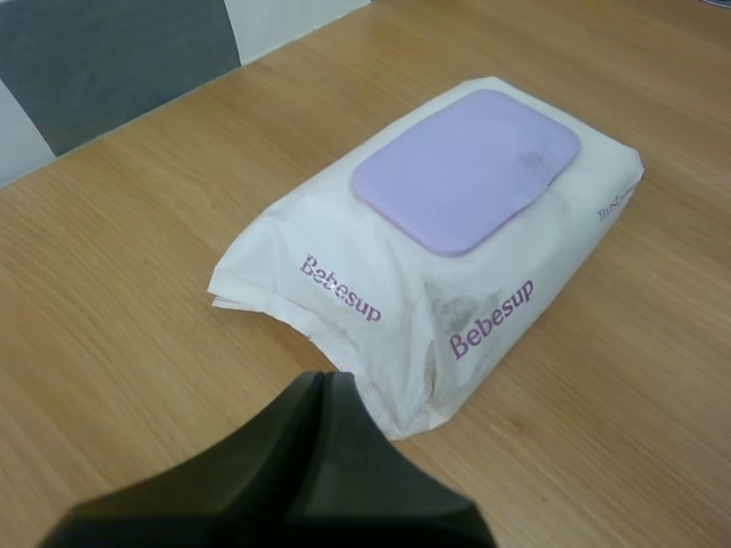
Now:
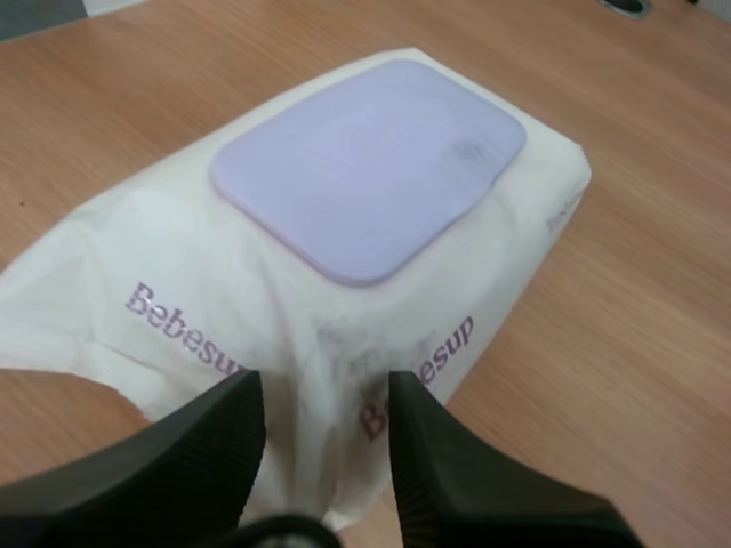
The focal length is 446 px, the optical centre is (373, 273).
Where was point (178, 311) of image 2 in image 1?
[332, 272]
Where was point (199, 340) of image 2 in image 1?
[345, 291]
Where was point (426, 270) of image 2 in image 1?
[497, 246]
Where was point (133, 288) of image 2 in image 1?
[304, 258]
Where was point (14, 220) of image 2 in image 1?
[209, 218]
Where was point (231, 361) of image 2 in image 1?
[366, 304]
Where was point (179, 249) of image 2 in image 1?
[334, 233]
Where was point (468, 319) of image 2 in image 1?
[529, 282]
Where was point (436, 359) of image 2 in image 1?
[504, 308]
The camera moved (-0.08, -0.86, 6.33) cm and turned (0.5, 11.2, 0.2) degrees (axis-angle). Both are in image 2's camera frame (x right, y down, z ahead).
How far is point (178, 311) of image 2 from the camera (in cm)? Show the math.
Same point in image 1: (332, 272)
Lens distortion: small
With the camera's turn undone = (332, 272) rotated by (-0.5, -11.2, -0.2) degrees = (241, 276)
Disparity in x = 241 - 178 = 63 px
Pixels from centre = 241 - 373 = -132 px
Depth = (focal length * move right - pixels from centre * move ahead) / disparity = (446 * (-0.08) - (-132) * 6.33) / 63 = (-35.68 - (-835.56)) / 63 = 799.88 / 63 = 12.7 cm
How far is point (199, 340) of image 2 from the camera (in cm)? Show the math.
Same point in image 1: (345, 291)
Lens distortion: small
With the camera's turn undone = (345, 291) rotated by (-0.5, -11.2, -0.2) degrees = (255, 296)
Disparity in x = 255 - 199 = 56 px
Pixels from centre = 255 - 373 = -118 px
Depth = (focal length * move right - pixels from centre * move ahead) / disparity = (446 * (-0.08) - (-118) * 6.33) / 56 = (-35.68 - (-746.94)) / 56 = 711.26 / 56 = 12.7 cm
